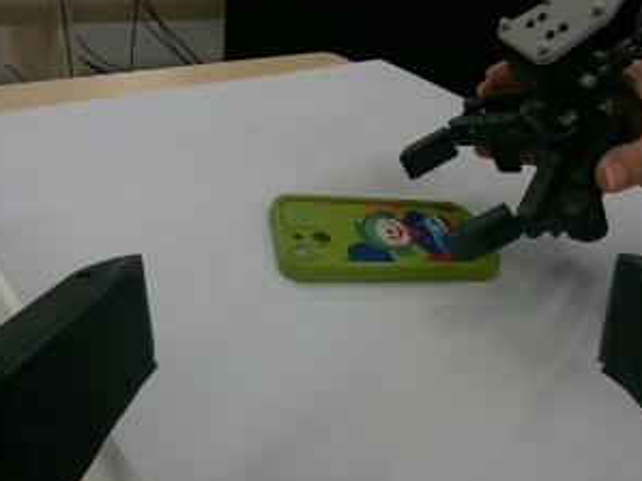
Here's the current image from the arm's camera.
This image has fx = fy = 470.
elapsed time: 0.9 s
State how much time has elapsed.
0.9 s
For this photo, is point (20, 13) or the case at pixel (378, 237) closer to the camera? Answer in a sentence.
Out of point (20, 13) and the case at pixel (378, 237), closest to the camera is the case at pixel (378, 237).
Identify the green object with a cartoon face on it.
It is a phone case.
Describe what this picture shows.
A green phone case with a colourful cartoon design lies on a white surface, with a hand holding a black gripper-like device beside it and dark gripper jaws at the edges of the view.
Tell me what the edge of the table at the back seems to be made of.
It seems to be made of light-coloured wood.
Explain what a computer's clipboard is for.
It temporarily holds copied or cut data so that it can be pasted elsewhere.
